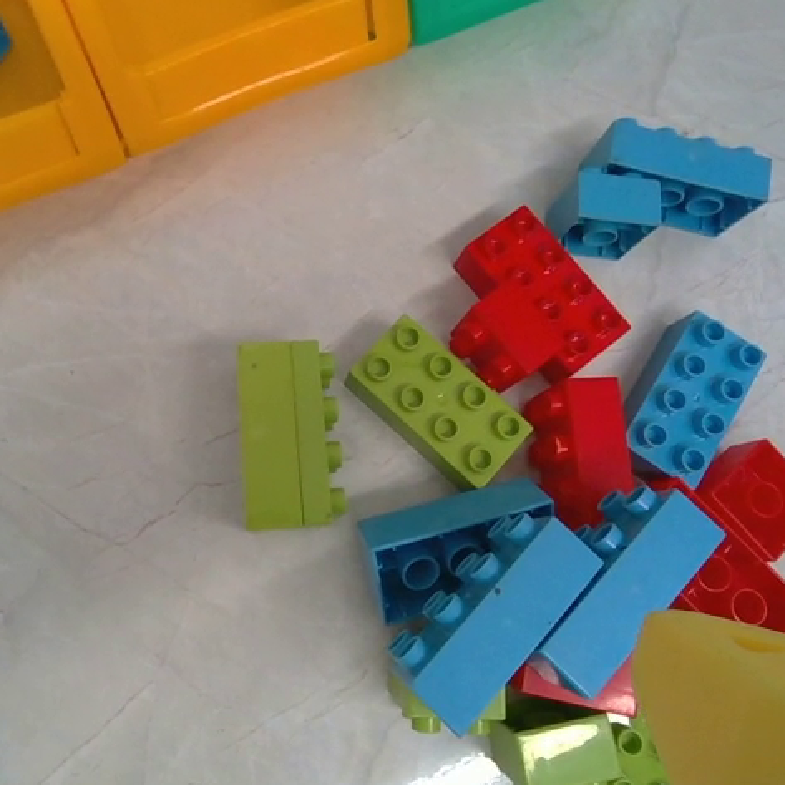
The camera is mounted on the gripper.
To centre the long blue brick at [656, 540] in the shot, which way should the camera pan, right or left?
Right
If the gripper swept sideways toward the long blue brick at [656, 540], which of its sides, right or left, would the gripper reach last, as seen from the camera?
Right
